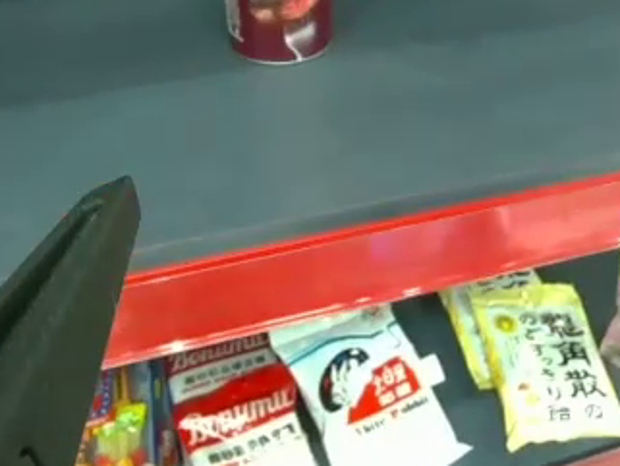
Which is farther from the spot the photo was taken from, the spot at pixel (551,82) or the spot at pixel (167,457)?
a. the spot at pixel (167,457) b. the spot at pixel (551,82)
a
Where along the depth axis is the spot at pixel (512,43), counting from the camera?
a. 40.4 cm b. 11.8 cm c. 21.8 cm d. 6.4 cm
a
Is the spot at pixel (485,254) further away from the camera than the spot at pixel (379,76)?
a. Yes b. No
b
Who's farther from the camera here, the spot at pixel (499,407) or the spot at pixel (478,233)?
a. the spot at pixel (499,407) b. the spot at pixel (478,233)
a
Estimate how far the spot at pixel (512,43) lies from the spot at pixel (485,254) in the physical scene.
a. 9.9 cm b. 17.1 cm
b
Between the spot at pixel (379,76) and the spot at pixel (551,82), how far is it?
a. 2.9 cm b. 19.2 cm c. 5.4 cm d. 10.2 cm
d
